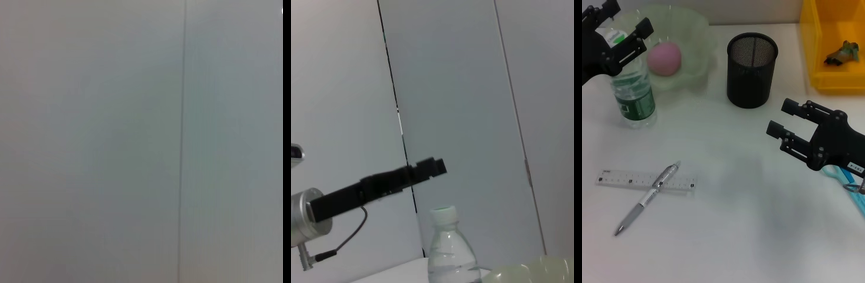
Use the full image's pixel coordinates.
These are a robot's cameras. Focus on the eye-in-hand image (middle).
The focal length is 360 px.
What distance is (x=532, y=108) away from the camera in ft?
1.977

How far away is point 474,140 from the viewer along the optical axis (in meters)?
0.730

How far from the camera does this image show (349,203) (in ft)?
1.104

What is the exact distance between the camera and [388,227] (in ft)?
2.944

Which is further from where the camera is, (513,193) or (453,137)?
(453,137)

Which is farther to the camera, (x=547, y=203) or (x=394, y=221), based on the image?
(x=394, y=221)

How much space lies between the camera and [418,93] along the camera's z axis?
0.880m

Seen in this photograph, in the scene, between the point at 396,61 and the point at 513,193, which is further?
the point at 396,61

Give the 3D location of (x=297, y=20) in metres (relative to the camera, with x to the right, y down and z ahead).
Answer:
(-0.325, -0.291, 0.857)

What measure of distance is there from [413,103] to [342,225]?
0.343m

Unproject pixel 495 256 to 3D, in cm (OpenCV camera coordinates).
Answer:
(12.4, 22.9, 71.7)

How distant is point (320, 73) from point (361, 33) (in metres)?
0.165

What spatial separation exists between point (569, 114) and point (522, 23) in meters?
0.174

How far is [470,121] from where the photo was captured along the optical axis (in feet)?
2.409

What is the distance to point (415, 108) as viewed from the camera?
35.40 inches

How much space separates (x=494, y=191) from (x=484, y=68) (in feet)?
0.778

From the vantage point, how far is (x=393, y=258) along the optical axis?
2.924 feet
